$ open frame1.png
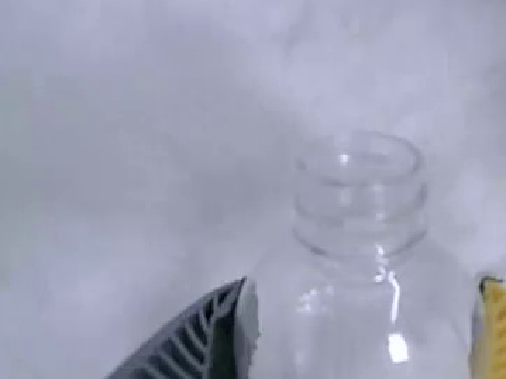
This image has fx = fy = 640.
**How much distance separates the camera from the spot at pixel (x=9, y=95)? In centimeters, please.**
14.2 cm.

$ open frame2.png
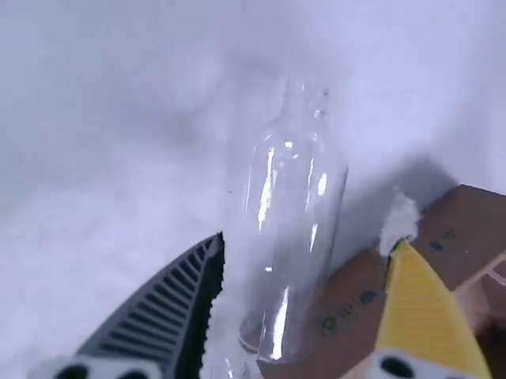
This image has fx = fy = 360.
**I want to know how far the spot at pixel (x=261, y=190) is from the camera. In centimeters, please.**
17.3 cm.

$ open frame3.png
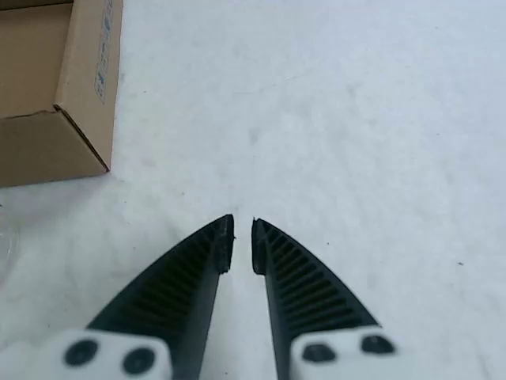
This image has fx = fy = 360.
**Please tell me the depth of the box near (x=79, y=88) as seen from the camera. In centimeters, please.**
17.3 cm.

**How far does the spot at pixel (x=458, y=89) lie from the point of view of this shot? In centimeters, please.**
22.3 cm.

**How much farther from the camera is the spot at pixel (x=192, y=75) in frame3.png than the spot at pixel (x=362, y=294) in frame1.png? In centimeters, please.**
10.7 cm.

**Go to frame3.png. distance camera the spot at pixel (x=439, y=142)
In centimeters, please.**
20.5 cm.

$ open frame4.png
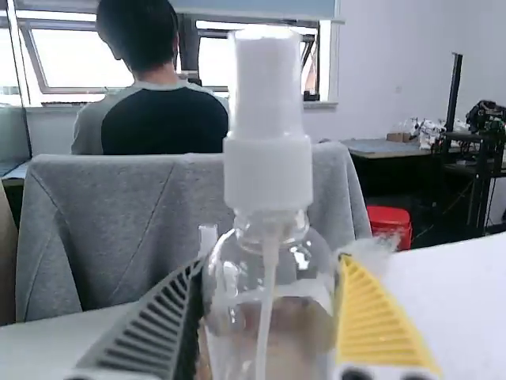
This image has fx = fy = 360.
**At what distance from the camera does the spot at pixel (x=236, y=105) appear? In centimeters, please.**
8.7 cm.

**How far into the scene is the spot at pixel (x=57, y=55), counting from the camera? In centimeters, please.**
219.1 cm.

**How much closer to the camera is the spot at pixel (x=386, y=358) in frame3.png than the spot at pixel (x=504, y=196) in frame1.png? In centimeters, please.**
6.6 cm.

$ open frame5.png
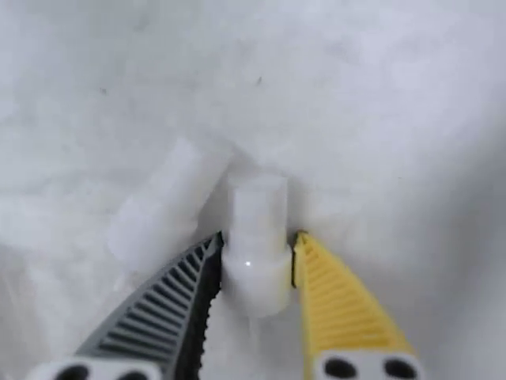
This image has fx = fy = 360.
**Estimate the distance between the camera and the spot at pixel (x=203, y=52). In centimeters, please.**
9.7 cm.

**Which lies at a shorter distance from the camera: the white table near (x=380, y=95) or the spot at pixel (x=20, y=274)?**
The white table near (x=380, y=95).

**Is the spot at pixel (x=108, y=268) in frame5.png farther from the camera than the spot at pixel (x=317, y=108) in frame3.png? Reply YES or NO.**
NO.

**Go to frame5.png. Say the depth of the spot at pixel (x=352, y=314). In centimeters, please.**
9.3 cm.

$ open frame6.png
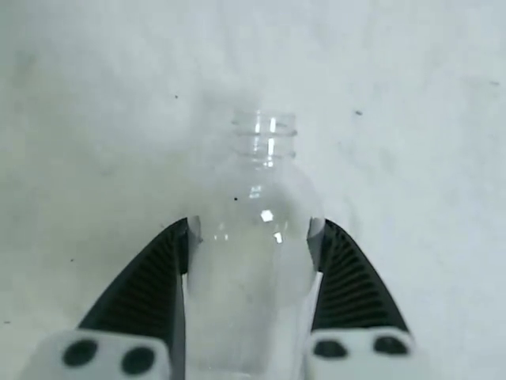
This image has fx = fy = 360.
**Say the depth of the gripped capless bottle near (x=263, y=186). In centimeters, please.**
12.8 cm.

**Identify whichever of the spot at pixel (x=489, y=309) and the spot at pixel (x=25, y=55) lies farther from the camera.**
The spot at pixel (x=489, y=309).

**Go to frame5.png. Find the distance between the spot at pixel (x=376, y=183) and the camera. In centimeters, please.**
11.5 cm.

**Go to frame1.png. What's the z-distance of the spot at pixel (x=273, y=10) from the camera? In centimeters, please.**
13.0 cm.

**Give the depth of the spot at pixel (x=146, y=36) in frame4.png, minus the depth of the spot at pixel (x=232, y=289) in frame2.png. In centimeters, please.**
54.2 cm.

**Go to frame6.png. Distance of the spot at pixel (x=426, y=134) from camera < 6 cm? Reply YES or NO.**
NO.

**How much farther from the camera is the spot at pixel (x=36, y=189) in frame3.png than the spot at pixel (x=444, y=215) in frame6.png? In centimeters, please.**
6.4 cm.

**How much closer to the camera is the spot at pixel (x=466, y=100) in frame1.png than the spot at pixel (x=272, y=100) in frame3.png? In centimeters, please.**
9.2 cm.

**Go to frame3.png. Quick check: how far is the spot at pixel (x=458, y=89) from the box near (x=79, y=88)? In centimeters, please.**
21.7 cm.

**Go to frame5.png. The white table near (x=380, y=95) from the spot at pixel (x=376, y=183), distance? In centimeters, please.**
2.8 cm.

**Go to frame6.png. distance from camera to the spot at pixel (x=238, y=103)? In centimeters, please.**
12.5 cm.

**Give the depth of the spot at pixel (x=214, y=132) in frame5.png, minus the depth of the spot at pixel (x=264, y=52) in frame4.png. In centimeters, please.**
2.4 cm.

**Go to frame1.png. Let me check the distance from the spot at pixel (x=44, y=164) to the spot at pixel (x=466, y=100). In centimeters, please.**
9.4 cm.

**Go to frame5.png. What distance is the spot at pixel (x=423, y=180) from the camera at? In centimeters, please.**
11.4 cm.

